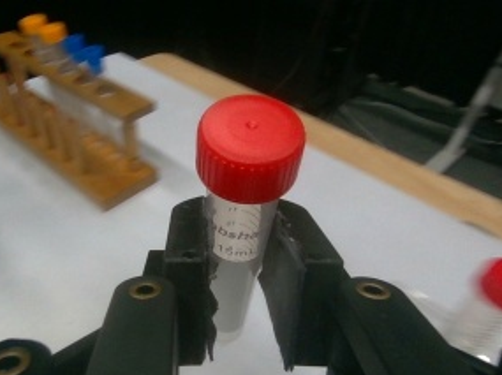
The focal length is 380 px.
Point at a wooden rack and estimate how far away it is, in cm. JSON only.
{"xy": [94, 157], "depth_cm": 38.1}
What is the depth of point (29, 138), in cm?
40.0
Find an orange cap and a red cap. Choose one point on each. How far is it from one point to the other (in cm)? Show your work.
Orange cap: pixel (32, 22), depth ~ 34.9 cm
Red cap: pixel (252, 132), depth ~ 6.4 cm
Difference in the image plane ~ 22.8 cm
Depth difference = 34.9 - 6.4 = 28.5 cm
Total distance = sqrt(difference in the image plane**2 + depth difference**2) = sqrt(22.8**2 + 28.5**2) = 36.5 cm
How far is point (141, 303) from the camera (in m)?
0.066
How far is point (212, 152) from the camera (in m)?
0.062
